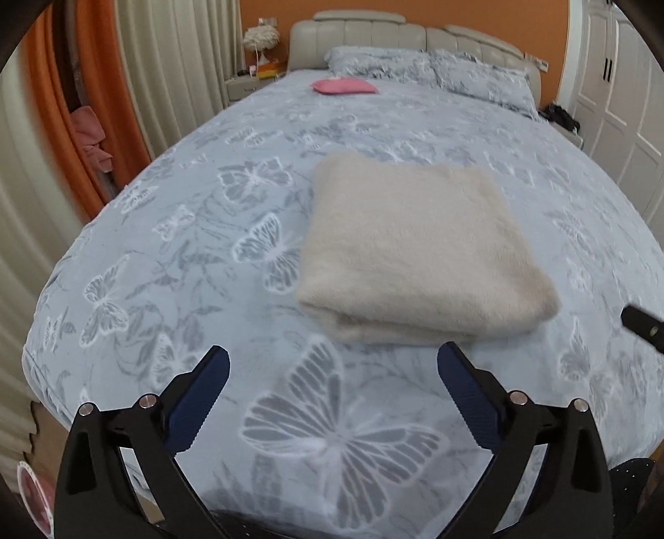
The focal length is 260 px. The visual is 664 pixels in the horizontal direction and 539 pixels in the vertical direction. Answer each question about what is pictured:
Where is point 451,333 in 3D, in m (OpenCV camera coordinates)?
(0.103, 0.055, 0.202)

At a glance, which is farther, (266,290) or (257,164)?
(257,164)

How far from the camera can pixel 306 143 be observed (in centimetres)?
48.2

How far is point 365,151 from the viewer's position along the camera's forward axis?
456 mm

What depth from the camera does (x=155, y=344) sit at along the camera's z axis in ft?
0.690

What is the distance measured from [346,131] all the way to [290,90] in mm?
590

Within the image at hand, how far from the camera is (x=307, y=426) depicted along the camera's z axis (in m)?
0.171

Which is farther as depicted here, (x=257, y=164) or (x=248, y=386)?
(x=257, y=164)

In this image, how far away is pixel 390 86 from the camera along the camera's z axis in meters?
0.978

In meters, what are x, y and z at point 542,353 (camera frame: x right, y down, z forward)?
(0.224, 0.089, 0.197)

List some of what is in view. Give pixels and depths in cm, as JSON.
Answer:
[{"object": "pillows", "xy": [429, 69], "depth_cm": 104.0}, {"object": "cream knitted garment", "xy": [421, 253], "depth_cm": 18.3}, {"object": "butterfly-print bedspread", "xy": [215, 232], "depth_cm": 31.0}]

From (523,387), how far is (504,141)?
73.6 centimetres

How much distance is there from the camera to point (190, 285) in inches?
10.15

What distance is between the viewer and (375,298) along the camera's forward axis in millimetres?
167

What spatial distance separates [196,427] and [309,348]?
0.150m

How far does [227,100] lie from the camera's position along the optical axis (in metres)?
1.542

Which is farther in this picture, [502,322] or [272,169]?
[272,169]

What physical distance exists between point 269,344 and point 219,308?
0.221ft
